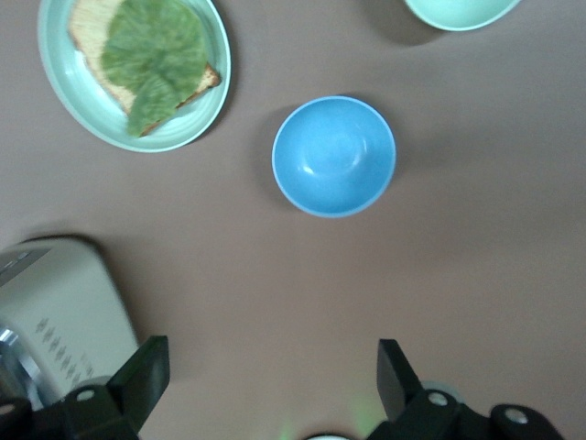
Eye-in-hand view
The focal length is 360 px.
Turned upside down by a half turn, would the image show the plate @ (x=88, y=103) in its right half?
Yes.

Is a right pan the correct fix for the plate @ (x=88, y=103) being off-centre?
No.

